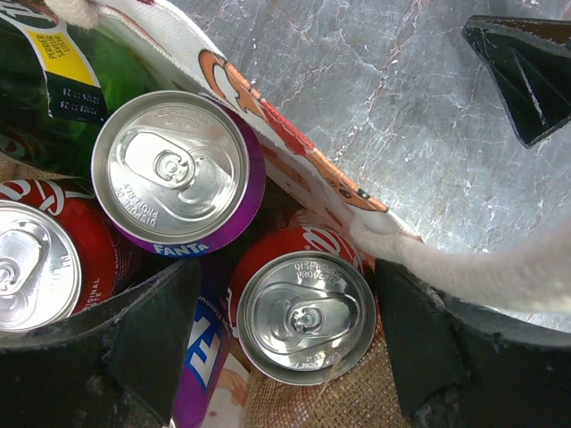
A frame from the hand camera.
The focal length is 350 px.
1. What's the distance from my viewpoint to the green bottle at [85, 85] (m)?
Approximately 0.120 meters.
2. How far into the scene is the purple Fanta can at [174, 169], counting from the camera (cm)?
Roughly 11.7 centimeters from the viewpoint.
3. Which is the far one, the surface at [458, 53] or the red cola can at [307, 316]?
the surface at [458, 53]
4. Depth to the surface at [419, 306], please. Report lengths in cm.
Maybe 9.3 centimeters.
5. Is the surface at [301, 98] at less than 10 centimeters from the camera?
No
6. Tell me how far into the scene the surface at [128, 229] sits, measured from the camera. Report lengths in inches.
The depth is 4.7 inches.
